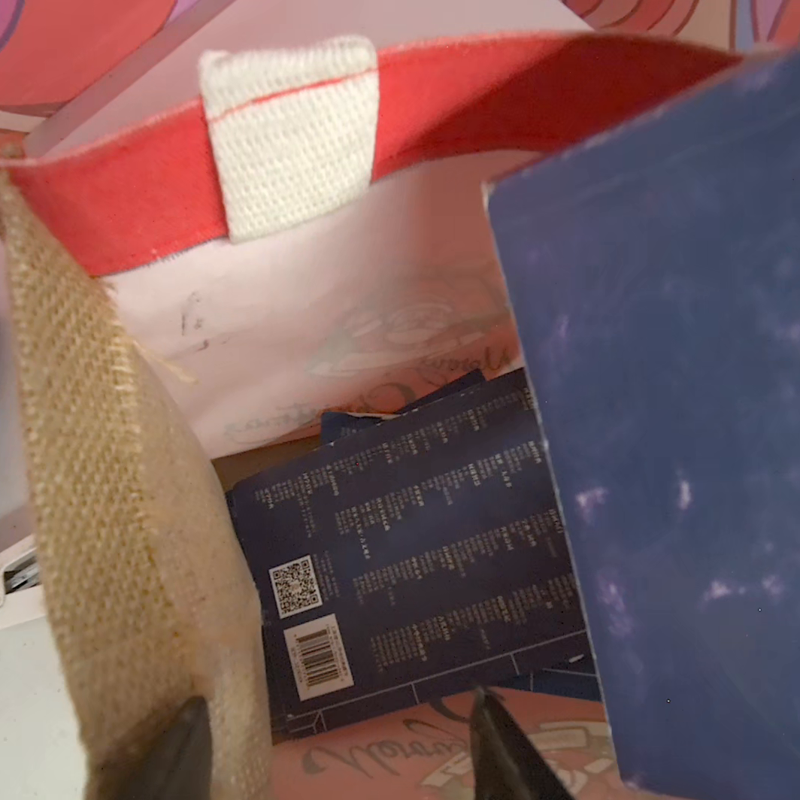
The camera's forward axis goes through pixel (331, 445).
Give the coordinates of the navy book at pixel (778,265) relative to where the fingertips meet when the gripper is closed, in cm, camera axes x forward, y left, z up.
[-0.8, -7.6, 7.9]
